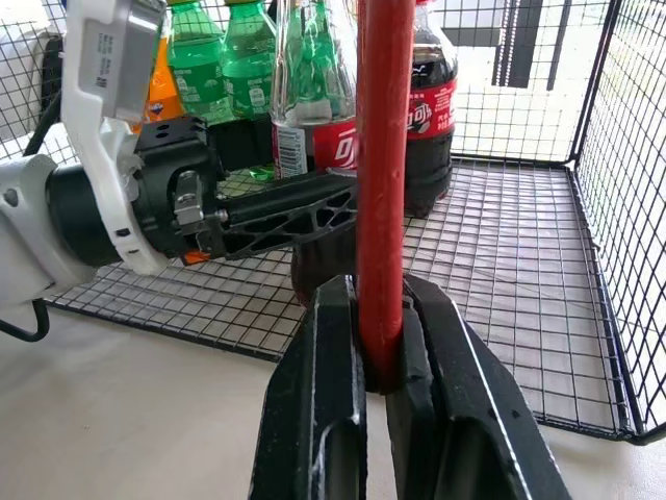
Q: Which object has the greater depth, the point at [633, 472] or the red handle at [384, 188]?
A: Probably the point at [633, 472].
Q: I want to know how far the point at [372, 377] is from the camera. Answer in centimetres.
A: The point at [372, 377] sits about 7.0 cm away.
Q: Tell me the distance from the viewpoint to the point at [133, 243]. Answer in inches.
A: That's 6.3 in.
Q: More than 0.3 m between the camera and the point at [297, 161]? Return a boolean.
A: False
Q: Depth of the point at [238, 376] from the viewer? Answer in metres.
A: Close to 0.206 m.
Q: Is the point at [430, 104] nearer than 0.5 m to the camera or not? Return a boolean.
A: True
